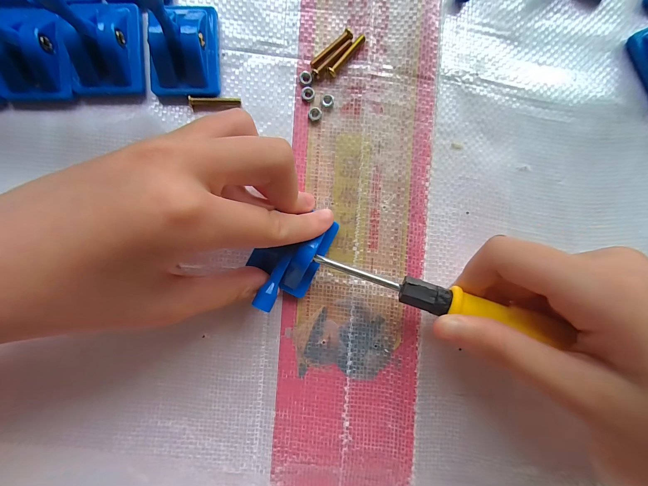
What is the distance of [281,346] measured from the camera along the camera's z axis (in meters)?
0.162

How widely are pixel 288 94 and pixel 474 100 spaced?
100 mm

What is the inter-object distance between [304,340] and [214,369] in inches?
1.95

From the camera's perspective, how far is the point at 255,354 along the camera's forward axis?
16.1cm

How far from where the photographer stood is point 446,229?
0.165 m

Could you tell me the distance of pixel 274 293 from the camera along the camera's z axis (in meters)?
0.145

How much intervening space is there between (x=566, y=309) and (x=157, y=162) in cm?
14.6

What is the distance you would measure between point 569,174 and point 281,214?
161 mm

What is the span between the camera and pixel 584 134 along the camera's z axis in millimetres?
167

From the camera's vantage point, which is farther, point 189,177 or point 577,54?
point 577,54

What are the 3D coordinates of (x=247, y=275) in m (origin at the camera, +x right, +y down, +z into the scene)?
(-0.036, 0.015, 0.143)

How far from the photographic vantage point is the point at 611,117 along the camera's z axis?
6.55 inches

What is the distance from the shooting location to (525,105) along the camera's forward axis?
0.165 m

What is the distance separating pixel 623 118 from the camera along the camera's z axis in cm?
16.7

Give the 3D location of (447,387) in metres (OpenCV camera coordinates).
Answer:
(0.067, 0.079, 0.165)

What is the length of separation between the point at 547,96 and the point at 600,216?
0.073 m

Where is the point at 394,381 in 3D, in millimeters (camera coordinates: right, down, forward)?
(38, 74, 161)

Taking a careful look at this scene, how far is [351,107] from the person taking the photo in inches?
6.40

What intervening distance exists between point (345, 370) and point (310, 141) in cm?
12.4

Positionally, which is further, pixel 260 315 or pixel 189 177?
pixel 260 315
